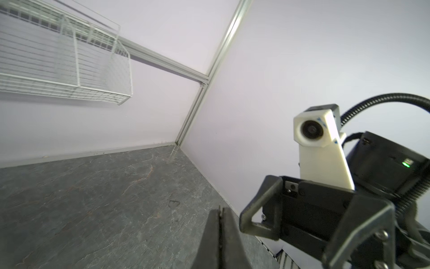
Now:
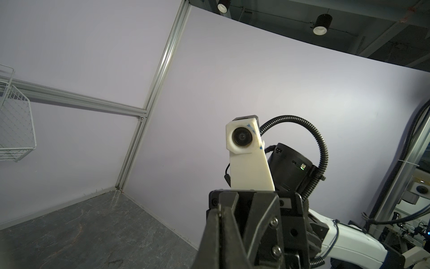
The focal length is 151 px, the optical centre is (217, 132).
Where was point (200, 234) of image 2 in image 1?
[242, 203]
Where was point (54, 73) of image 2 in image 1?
[143, 32]
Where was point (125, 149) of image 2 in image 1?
[186, 111]
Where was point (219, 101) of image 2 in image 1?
[289, 73]
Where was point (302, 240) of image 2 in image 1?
moved
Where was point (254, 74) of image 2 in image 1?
[343, 42]
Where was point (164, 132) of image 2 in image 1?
[222, 100]
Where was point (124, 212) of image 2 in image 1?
[181, 165]
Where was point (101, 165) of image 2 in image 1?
[167, 121]
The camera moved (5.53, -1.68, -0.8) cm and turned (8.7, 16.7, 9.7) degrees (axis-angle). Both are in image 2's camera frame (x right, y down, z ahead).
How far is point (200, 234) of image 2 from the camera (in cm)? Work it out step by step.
In image 1: (242, 203)
Lens distortion: small, but non-square pixels can throw off triangulation
Depth ≈ 67.6 cm
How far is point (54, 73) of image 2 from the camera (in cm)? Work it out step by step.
In image 1: (143, 32)
Lens distortion: small, but non-square pixels can throw off triangulation
Depth ≈ 41.9 cm
